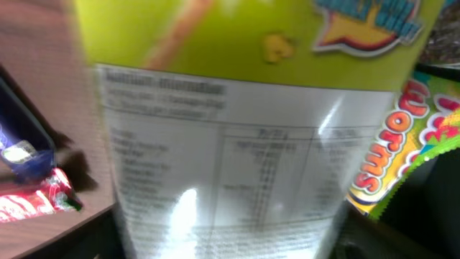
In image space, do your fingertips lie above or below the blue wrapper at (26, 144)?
below
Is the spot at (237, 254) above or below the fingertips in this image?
below
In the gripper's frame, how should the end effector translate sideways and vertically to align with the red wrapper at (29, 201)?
left: 143 millimetres, down: 46 millimetres
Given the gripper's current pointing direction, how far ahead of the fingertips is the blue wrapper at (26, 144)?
about 60 millimetres
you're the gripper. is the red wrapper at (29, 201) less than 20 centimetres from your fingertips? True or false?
true
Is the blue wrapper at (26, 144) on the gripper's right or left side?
left
